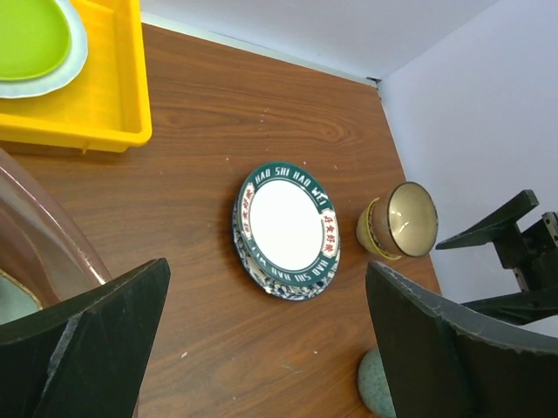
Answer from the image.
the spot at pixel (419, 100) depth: 87.9 centimeters.
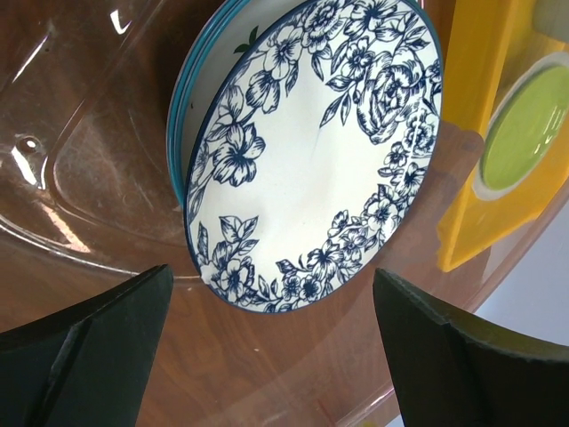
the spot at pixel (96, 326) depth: 8.8 centimeters.
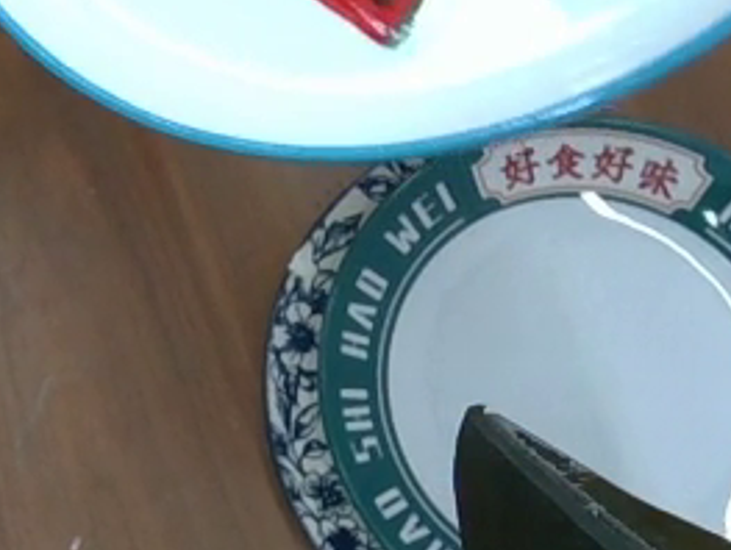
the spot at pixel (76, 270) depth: 44.4 centimeters.
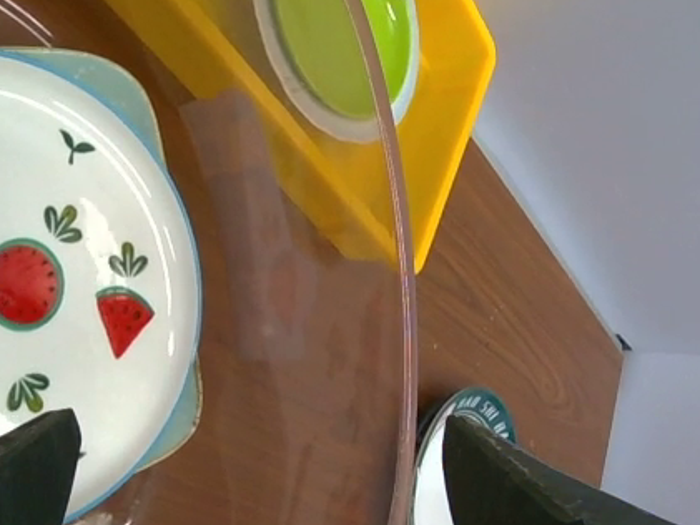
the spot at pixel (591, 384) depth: 93.3 centimeters.
